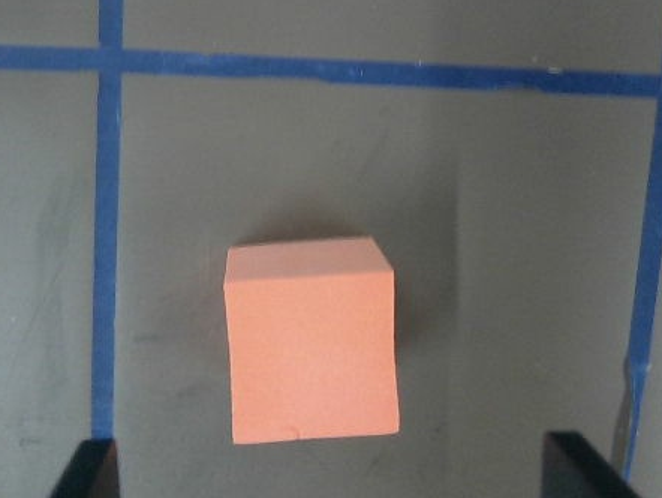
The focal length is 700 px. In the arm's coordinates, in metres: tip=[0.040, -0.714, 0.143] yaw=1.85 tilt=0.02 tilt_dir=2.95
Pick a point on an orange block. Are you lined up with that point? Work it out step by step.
Orange block: pixel (309, 303)
Spot straight below the gripper: (308, 348)
Error right in the picture ≈ 0.000 m
Error up in the picture ≈ 0.016 m
Picture right, in the arm's axes = (cos(yaw), sin(yaw)) = (cos(1.85), sin(1.85)) = (-0.276, 0.961)
Picture up, in the arm's axes = (-sin(yaw), cos(yaw)) = (-0.961, -0.276)
Move = error right × picture right + error up × picture up = 0.000 × (-0.276, 0.961) + 0.016 × (-0.961, -0.276) = (-0.015, -0.004) m
Target = tip + move = (0.040, -0.714) + (-0.015, -0.004) = (0.025, -0.718) m
Length of the move = √((-0.015)² + (-0.004)²) = 0.016 m
Lined up (within 0.02 m)? 0.016 < 0.02, so yes
